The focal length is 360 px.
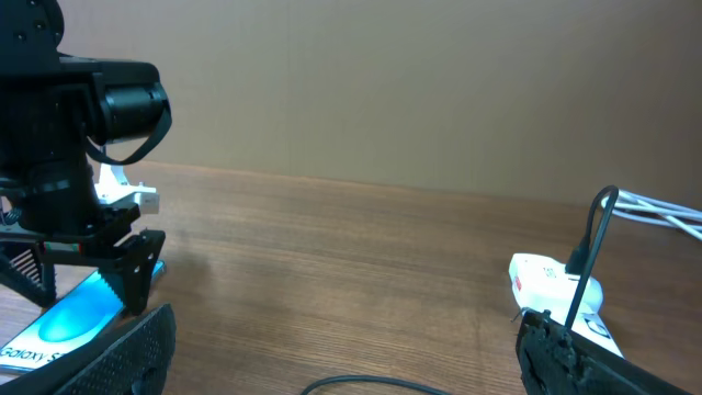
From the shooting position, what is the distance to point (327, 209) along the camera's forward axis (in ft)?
1.810

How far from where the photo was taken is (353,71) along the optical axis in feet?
1.854

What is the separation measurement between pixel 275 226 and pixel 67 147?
26.7 centimetres

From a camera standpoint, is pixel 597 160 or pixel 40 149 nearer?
pixel 40 149

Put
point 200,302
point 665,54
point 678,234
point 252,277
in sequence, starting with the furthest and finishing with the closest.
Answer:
point 678,234, point 665,54, point 252,277, point 200,302

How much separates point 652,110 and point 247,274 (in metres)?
0.609

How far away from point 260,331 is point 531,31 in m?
0.522

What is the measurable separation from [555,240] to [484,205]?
11.9cm

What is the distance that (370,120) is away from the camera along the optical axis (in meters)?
0.595

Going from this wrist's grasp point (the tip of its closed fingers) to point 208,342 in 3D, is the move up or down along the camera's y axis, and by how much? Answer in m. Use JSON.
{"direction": "down", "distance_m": 0.095}

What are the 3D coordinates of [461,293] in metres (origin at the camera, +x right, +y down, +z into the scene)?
(0.124, 0.106, 0.387)

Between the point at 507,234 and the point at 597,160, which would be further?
the point at 597,160

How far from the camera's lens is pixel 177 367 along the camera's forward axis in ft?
0.954

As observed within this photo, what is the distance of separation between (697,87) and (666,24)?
10.3 centimetres

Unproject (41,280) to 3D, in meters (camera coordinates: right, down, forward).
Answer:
(-0.277, 0.076, 0.318)

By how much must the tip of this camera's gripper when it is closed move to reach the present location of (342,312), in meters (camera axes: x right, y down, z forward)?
(-0.005, 0.081, 0.261)

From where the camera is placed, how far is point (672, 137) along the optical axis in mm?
526

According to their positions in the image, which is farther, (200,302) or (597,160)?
(597,160)

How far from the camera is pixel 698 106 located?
504mm

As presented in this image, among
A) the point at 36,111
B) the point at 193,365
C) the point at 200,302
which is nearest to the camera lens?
the point at 36,111

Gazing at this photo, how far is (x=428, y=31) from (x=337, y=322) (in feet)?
1.396

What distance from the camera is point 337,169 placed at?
25.35 inches

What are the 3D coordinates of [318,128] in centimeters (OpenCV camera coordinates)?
(-5.0, -11.7, 61.7)

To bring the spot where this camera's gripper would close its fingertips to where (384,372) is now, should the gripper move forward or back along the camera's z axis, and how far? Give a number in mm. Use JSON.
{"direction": "forward", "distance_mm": 200}

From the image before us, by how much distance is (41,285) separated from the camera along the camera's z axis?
0.319 metres

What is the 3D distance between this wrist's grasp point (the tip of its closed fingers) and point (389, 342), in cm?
25.1

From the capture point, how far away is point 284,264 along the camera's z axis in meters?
0.421
